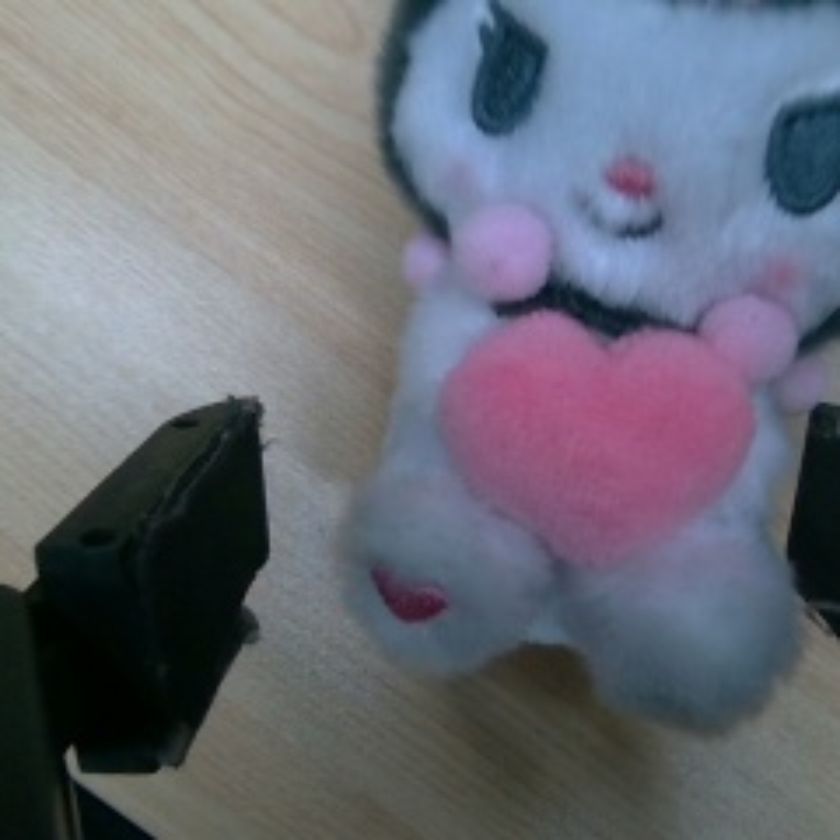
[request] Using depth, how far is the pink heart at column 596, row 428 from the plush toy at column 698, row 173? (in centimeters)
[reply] about 2.7 cm
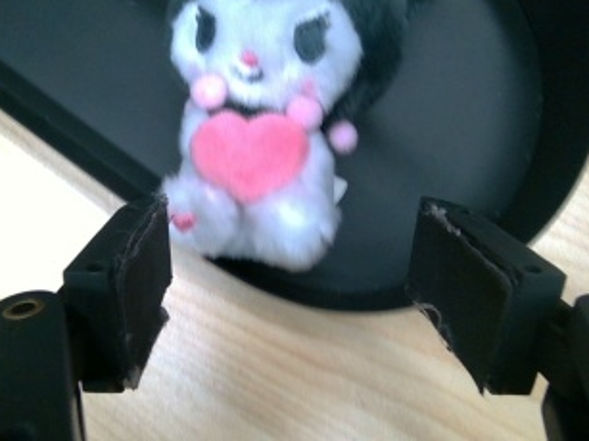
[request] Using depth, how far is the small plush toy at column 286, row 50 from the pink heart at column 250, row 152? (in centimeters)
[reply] about 3.0 cm
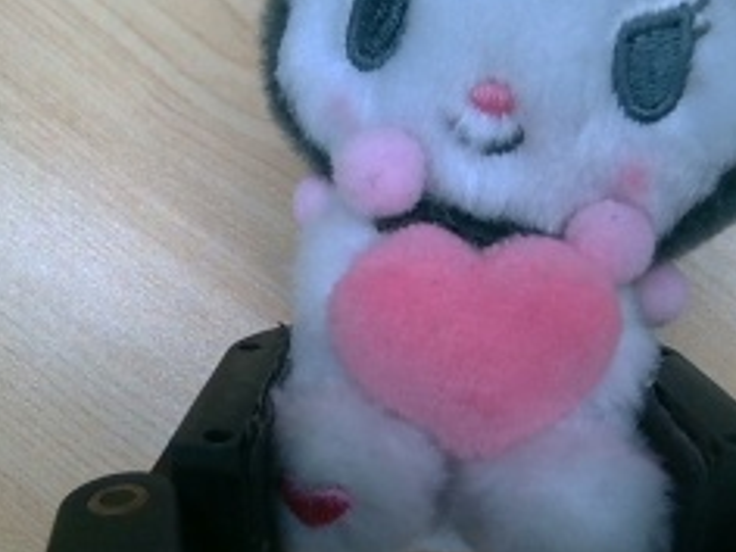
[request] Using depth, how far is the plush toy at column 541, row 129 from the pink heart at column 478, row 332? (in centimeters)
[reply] about 1.9 cm
